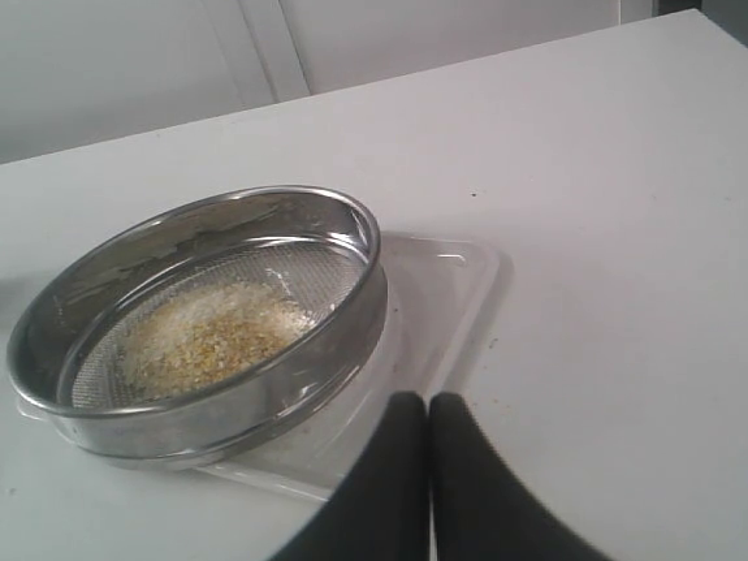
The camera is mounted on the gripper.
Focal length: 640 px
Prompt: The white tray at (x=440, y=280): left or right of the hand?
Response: right

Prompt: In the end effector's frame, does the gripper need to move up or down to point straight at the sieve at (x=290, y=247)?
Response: down

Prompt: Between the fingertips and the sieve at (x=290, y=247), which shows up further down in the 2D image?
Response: the fingertips

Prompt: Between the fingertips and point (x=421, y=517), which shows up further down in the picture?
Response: point (x=421, y=517)

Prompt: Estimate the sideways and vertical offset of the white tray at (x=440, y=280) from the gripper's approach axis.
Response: 19 mm to the right; 77 mm down

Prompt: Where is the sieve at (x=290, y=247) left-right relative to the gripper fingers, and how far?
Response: 86 mm to the left

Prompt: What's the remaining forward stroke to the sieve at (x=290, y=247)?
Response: around 334 mm

